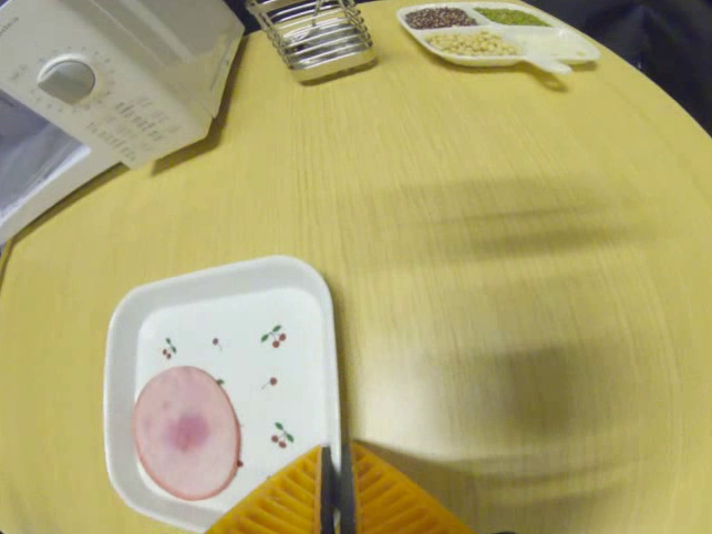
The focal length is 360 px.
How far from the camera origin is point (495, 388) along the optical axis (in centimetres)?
13.5

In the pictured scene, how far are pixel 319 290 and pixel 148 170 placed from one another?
22.9 cm

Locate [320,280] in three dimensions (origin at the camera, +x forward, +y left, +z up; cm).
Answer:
(15.6, 1.6, -0.7)

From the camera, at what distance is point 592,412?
0.387ft

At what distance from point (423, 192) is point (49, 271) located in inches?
13.89

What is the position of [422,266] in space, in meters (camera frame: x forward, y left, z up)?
(0.167, -0.032, 0.001)

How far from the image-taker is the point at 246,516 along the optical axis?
0.075 m

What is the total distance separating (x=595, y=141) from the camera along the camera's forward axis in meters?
0.177

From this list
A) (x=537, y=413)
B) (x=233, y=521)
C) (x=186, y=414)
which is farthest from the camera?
(x=186, y=414)

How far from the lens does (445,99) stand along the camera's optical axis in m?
0.216

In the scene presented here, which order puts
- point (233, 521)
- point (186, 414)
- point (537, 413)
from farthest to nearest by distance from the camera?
point (186, 414) > point (537, 413) > point (233, 521)

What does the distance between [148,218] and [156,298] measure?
0.095 m

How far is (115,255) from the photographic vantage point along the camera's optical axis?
0.762ft

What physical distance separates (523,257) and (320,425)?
0.423ft

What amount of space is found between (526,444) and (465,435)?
0.028 meters

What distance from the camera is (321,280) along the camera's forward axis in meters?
0.156

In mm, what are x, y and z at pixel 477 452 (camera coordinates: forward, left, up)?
(124, -54, -86)

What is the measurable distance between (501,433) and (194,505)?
157mm

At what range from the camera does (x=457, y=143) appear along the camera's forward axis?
19.6cm

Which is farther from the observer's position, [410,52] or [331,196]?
[410,52]

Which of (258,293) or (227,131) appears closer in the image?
(258,293)

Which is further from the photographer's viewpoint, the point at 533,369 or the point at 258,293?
the point at 258,293

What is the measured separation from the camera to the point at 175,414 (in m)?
0.153
